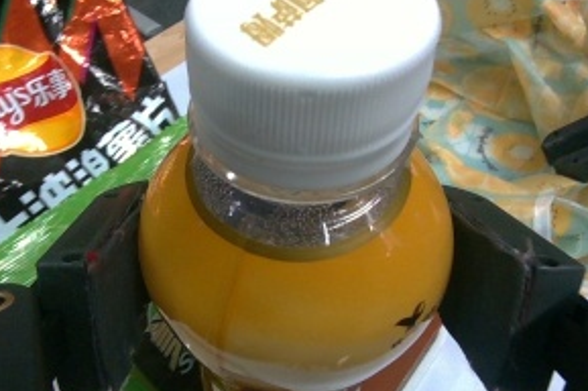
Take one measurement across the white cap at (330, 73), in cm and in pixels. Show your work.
Actual span ≈ 3.0 cm
Endpoints: (190, 73), (430, 73)
Span in pixels = 430 - 190 = 240 px
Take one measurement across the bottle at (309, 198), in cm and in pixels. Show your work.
Actual span ≈ 5.6 cm
Endpoints: (145, 198), (444, 198)
Span in pixels = 444 - 145 = 299 px
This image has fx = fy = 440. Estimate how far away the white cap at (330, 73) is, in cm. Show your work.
Distance = focal length · actual span / span in pixels = 440 · 3.0 / 240 = 5.5 cm
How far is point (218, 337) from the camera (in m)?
0.074
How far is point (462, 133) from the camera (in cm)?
37.0
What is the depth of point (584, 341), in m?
0.066
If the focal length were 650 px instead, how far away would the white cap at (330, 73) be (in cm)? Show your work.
Distance = focal length · actual span / span in pixels = 650 · 3.0 / 240 = 8.1 cm
